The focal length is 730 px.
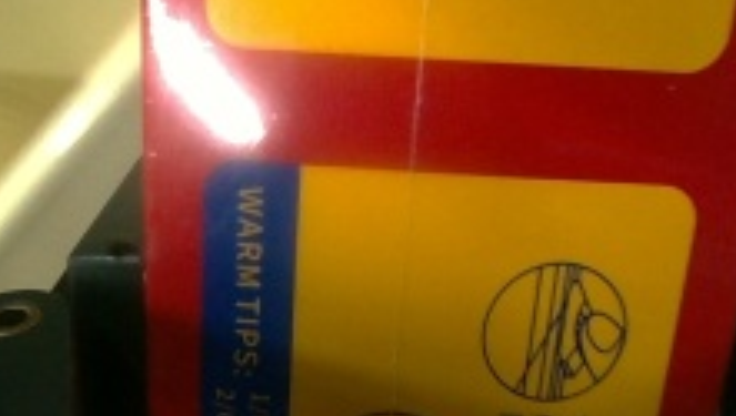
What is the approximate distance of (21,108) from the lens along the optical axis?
367 mm

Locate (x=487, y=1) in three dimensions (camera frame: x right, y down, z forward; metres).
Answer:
(0.010, -0.018, 0.061)

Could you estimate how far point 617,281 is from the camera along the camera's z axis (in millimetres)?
70

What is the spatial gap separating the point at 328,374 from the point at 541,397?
21mm

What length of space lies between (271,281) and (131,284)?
0.054 ft

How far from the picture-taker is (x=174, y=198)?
0.066 m

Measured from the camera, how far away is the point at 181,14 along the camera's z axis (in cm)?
6.1

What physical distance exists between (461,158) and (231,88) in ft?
0.070

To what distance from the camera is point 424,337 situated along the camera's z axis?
0.071 metres

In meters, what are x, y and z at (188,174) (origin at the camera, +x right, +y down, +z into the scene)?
(-0.017, -0.003, 0.066)

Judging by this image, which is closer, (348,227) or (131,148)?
(348,227)

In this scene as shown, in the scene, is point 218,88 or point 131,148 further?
point 131,148

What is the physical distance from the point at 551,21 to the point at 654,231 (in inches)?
0.86

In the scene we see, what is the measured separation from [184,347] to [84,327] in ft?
0.043

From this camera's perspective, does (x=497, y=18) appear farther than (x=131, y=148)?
No

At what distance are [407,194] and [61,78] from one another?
355 millimetres

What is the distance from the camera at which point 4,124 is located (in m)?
0.362

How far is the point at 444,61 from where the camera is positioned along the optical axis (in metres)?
0.063

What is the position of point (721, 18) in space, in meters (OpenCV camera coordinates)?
(0.030, -0.016, 0.062)

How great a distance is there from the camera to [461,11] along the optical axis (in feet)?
0.202

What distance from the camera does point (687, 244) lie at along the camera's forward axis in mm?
69
